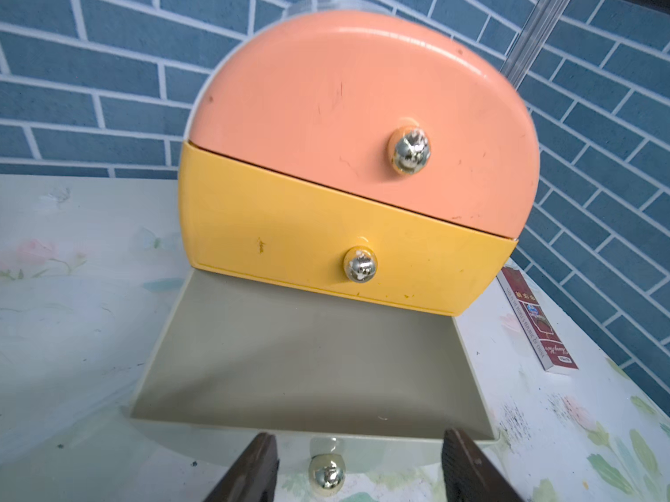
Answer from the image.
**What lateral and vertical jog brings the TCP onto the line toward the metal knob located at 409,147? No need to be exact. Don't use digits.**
two centimetres to the right and seven centimetres up

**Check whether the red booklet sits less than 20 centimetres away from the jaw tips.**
no

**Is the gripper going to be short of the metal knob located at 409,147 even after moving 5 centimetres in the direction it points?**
yes

